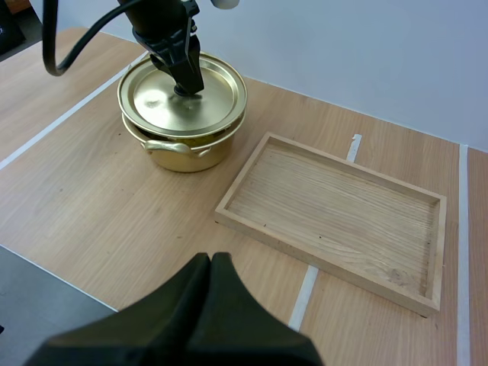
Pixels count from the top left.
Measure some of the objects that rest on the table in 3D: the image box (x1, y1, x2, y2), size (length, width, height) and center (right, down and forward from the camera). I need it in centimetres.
- wooden tray: [215, 133, 446, 316], [25.8, 16.3, 2.5], [11.4, 3.6, 37.8] cm

